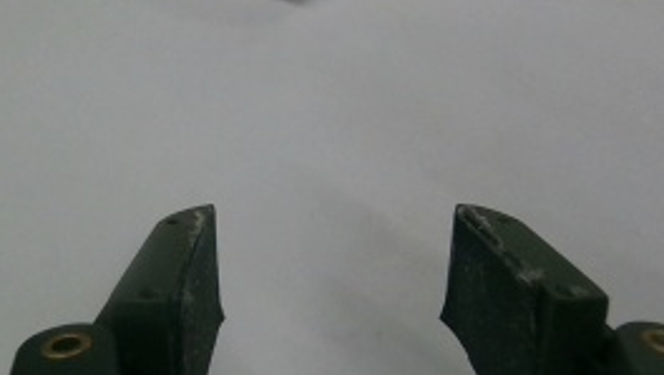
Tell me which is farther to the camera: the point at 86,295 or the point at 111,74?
the point at 111,74

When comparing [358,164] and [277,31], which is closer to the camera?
[358,164]

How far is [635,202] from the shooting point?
0.500ft

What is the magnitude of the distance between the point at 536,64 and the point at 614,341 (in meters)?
0.131

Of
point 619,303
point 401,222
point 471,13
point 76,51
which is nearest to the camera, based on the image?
point 619,303

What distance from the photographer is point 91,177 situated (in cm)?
19.3

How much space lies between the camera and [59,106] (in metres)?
0.215

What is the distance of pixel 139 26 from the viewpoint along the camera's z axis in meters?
0.230

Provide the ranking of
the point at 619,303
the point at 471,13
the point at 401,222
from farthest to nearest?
the point at 471,13 → the point at 401,222 → the point at 619,303

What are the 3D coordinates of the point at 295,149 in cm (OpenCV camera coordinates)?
(-1.2, -1.2, 18.3)

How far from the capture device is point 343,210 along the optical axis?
168 millimetres

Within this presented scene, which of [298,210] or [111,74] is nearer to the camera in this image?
[298,210]

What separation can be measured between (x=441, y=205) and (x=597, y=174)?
44 millimetres

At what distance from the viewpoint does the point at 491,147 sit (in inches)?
6.68

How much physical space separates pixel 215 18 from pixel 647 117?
15.8 centimetres

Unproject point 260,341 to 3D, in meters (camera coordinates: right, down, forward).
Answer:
(-0.020, 0.043, 0.150)

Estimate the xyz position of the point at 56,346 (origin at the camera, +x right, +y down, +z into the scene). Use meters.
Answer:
(-0.035, 0.020, 0.066)

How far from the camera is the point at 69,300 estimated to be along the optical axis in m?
0.168

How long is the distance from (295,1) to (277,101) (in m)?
0.050

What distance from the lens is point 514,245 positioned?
0.278 ft

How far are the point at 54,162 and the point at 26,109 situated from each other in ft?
0.114

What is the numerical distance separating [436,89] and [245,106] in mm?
66

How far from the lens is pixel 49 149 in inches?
8.04
